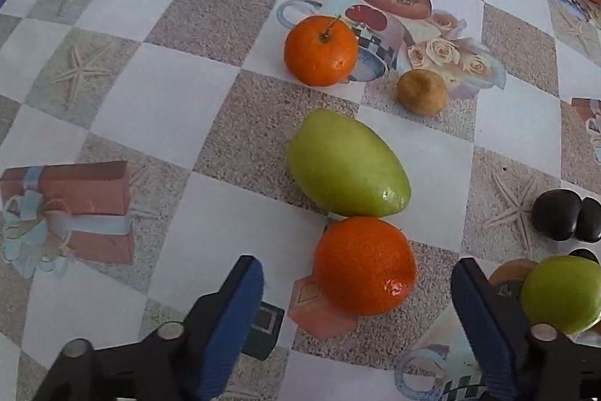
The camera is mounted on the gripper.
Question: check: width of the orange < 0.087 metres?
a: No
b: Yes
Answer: b: Yes

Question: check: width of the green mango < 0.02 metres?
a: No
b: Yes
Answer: a: No

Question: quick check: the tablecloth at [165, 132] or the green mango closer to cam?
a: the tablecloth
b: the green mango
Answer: b: the green mango

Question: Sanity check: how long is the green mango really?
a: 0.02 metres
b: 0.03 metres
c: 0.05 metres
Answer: c: 0.05 metres

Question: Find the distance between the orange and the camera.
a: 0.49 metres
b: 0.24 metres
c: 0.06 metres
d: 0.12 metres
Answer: d: 0.12 metres

